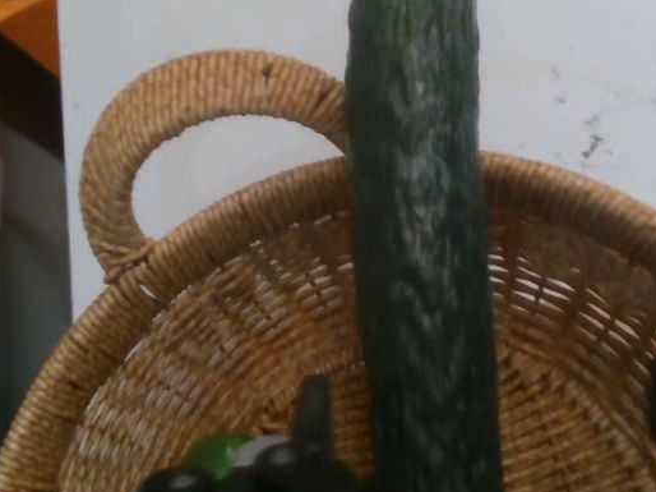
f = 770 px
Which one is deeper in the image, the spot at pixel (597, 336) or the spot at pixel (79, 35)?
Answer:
the spot at pixel (79, 35)
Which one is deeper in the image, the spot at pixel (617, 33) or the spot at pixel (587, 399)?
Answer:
the spot at pixel (617, 33)
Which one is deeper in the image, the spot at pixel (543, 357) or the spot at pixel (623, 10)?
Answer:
the spot at pixel (623, 10)
